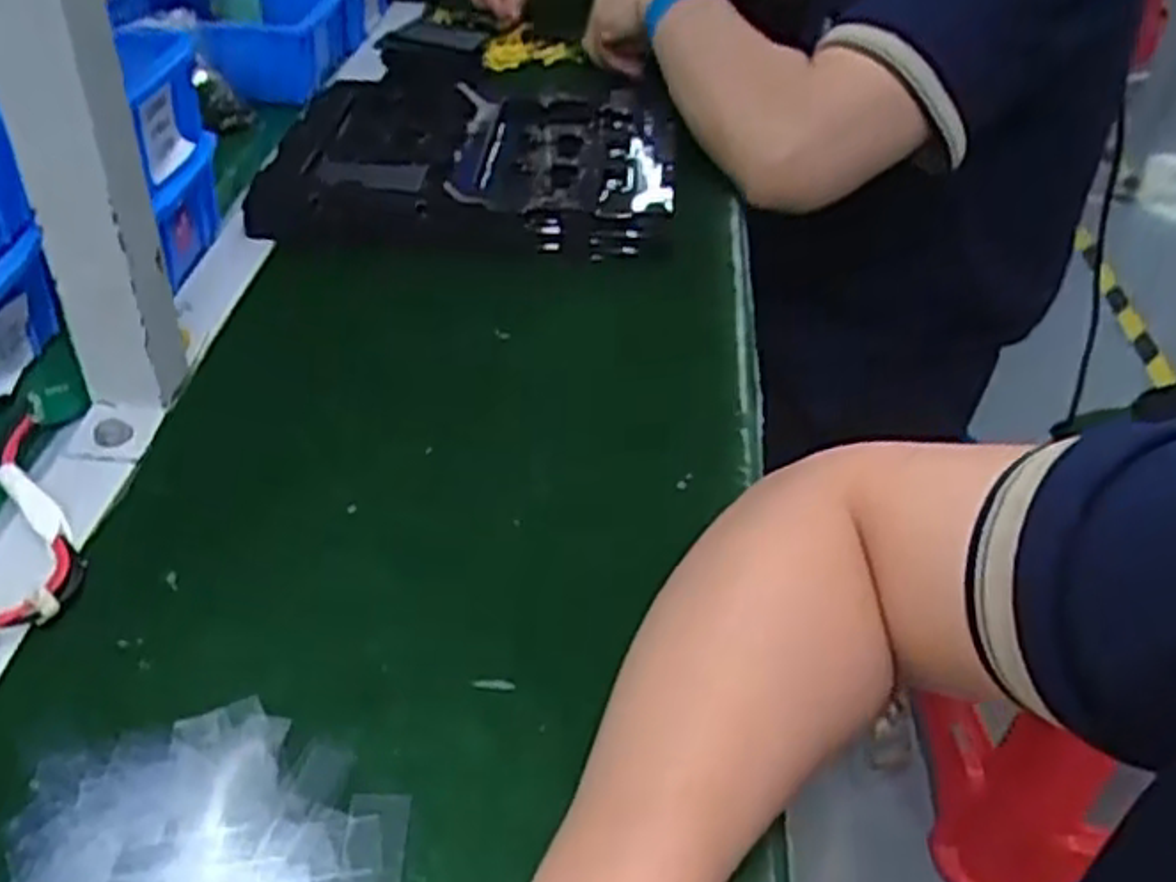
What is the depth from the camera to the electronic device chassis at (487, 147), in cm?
74.2
